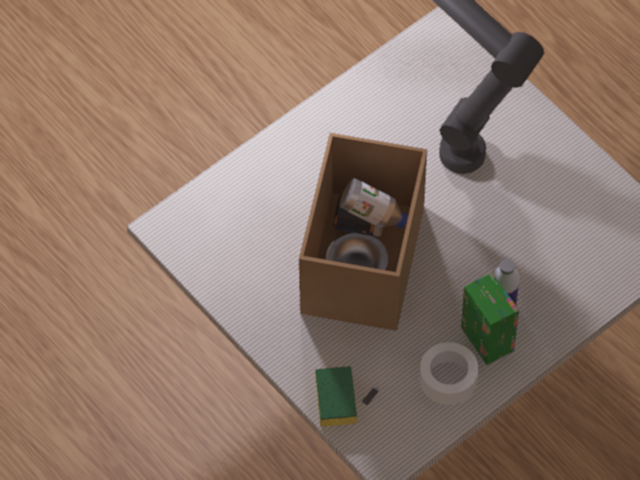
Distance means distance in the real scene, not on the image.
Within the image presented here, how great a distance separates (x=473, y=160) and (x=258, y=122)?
3.293ft

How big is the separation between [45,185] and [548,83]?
124.0cm

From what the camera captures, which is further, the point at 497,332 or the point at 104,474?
the point at 104,474

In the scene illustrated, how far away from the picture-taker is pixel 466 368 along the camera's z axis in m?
5.267

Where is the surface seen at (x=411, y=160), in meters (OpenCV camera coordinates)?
(0.184, -0.160, 5.330)

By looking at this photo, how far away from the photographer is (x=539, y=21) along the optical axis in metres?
6.528

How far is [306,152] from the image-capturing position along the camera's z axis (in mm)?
5554

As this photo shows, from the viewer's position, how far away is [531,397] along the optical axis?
5.996 meters

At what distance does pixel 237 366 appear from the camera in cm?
604.1

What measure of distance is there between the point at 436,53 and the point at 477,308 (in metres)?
0.735

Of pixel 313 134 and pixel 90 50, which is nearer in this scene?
pixel 313 134

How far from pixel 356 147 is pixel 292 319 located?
370 millimetres

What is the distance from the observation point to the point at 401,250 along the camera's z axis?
16.980 feet

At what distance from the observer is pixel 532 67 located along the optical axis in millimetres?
5132

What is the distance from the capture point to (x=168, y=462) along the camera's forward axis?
5.918 m

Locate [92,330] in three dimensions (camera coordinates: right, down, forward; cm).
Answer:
(-52.3, 20.8, 609.1)

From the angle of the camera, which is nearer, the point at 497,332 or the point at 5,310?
the point at 497,332

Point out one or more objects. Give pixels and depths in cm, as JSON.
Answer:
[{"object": "sponge", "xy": [335, 396], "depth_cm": 521.8}, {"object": "bottle", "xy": [372, 205], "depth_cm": 528.6}]
